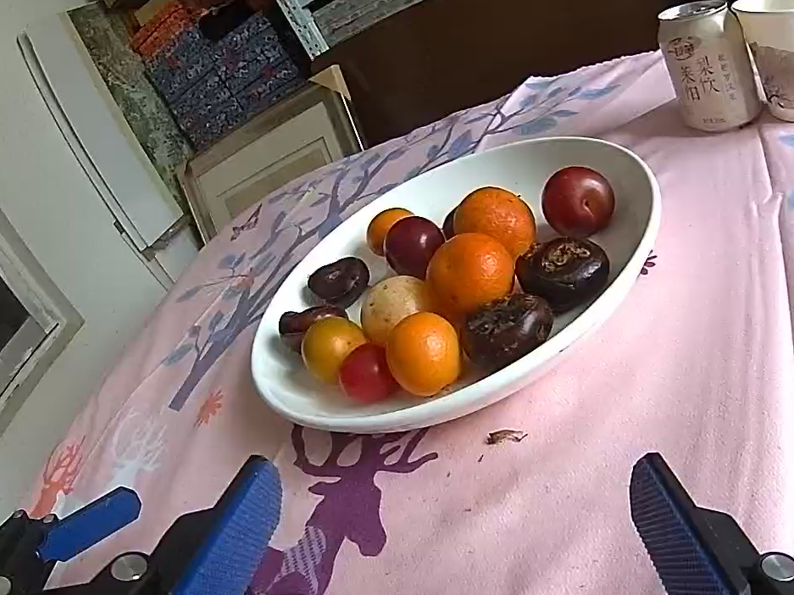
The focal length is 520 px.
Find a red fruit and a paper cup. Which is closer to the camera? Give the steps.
Red fruit: pixel (579, 197), depth ≈ 27.1 cm
Paper cup: pixel (785, 25), depth ≈ 24.0 cm
Compare the depths: 24.0 < 27.1
Answer: paper cup
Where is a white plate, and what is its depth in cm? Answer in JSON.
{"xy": [518, 167], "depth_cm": 36.7}
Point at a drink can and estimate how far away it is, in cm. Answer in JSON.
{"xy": [701, 41], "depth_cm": 28.6}
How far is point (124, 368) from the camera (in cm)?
48.6
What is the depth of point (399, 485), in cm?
22.3
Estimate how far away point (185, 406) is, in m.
0.37
